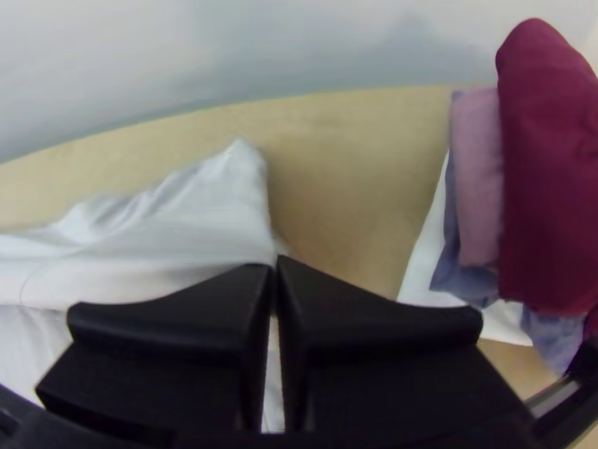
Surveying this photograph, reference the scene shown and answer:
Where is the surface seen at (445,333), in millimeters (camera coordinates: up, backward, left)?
(-18, -41, -23)

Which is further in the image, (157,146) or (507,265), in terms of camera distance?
(157,146)

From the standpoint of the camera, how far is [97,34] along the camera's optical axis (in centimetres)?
19.8

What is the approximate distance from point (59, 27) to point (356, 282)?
365 mm

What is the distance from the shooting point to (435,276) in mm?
172

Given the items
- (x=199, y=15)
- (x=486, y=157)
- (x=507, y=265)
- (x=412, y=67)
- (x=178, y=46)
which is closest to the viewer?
(x=507, y=265)

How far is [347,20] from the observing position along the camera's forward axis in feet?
0.853

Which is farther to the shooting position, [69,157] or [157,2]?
[69,157]

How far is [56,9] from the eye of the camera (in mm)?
150

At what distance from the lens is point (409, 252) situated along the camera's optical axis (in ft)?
0.725

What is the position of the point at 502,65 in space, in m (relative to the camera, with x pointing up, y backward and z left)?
(0.089, -0.127, -0.126)

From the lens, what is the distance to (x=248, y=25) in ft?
0.804

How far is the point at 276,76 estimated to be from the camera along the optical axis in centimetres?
31.5

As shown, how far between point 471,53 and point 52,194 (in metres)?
0.574

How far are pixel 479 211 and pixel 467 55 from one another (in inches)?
13.37

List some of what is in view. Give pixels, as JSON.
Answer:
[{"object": "maroon garment", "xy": [577, 177]}]

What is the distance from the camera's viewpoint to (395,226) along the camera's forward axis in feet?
0.750

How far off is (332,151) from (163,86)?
20.7 cm
